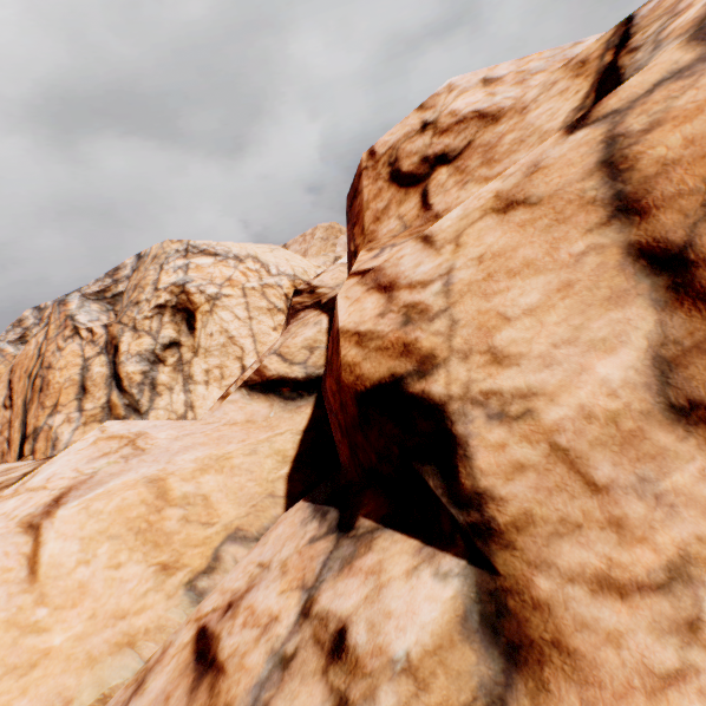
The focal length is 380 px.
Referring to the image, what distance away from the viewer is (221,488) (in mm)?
5314

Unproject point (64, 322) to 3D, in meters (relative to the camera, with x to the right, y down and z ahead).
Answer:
(-14.66, -1.56, 18.88)

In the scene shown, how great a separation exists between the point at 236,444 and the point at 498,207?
500 centimetres

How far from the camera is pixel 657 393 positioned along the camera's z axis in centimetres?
206

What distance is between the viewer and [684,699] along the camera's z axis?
5.47ft

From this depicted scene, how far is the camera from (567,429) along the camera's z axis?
7.23 ft

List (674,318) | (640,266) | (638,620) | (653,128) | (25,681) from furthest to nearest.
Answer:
(25,681), (653,128), (640,266), (674,318), (638,620)

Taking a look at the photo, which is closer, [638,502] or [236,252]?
[638,502]

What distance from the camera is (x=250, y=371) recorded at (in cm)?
1014

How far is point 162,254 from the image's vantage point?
64.7ft

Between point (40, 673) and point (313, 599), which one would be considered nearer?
point (313, 599)

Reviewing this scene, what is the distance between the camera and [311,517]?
3.60 m

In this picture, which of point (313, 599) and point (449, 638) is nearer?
point (449, 638)

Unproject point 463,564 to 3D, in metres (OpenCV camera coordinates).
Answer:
(0.67, 1.28, 2.31)

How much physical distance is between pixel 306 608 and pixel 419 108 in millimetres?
7060

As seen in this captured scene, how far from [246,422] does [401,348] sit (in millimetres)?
4573

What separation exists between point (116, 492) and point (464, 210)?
558 cm

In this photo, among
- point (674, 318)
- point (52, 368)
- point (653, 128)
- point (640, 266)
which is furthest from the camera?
point (52, 368)

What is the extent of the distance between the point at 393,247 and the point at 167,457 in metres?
4.66

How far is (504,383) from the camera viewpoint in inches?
97.8

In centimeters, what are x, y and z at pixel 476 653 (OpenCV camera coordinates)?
(63, 153, 195)

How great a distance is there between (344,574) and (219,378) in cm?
1535

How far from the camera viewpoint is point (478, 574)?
2209 mm
